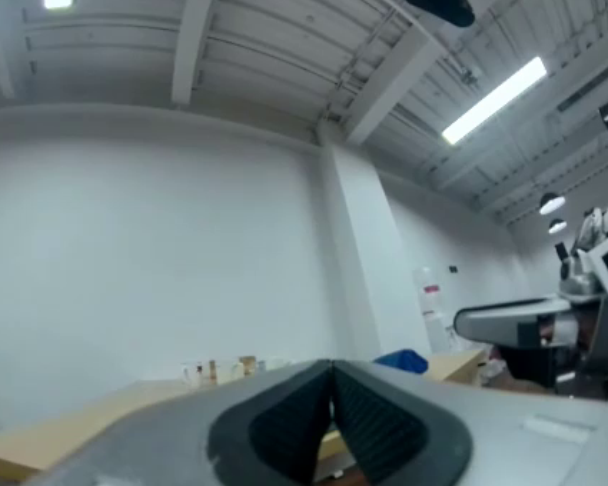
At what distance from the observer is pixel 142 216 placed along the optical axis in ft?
3.80

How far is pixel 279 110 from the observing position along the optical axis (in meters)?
2.07

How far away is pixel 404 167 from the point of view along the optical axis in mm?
2788

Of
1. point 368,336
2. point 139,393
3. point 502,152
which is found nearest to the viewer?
point 139,393

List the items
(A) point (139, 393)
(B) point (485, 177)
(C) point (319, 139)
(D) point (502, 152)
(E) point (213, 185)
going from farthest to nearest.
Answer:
(B) point (485, 177), (D) point (502, 152), (C) point (319, 139), (E) point (213, 185), (A) point (139, 393)

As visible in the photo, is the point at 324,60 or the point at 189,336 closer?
the point at 189,336

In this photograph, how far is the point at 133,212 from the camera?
1145mm

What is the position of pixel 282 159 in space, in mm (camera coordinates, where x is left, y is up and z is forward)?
(197, 756, 1883)

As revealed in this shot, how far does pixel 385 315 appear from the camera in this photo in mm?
1242

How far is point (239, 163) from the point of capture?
1650 mm

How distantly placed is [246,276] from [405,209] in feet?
6.57

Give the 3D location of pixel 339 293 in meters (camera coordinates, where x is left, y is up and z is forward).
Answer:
(-0.253, -0.361, 1.480)

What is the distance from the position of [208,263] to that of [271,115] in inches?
63.43

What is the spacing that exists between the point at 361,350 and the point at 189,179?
1636 mm

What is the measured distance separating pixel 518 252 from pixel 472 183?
2459 millimetres

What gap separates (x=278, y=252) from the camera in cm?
143.6

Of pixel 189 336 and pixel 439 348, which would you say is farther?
pixel 439 348

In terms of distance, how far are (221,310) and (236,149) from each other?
130.1cm

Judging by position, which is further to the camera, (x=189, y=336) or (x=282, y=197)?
(x=282, y=197)

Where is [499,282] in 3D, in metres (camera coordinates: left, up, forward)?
(-3.315, -0.630, 2.793)

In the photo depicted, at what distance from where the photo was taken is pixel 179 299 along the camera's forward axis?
1055mm

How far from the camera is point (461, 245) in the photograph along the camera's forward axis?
8.673ft

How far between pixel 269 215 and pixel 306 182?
54.4 centimetres
